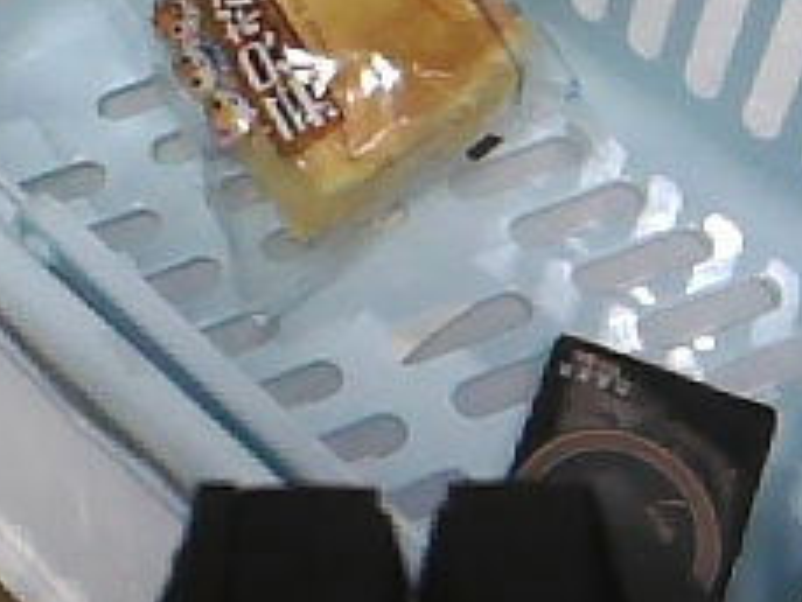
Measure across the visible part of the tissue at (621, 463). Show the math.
True size ≈ 5.3 cm
Endpoints: (523, 427), (750, 510)
Apparent size = sqrt((750 - 523)^2 + (510 - 427)^2) = 242 px
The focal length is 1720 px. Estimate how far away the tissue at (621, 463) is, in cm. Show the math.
Distance from the camera = focal length * true size / apparent size = 1720 * 5.3 / 242 = 37.7 cm
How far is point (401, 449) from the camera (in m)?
0.416
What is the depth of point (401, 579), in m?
0.101
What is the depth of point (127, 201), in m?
0.453
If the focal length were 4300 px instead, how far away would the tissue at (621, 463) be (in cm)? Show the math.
Distance from the camera = focal length * true size / apparent size = 4300 * 5.3 / 242 = 94.2 cm
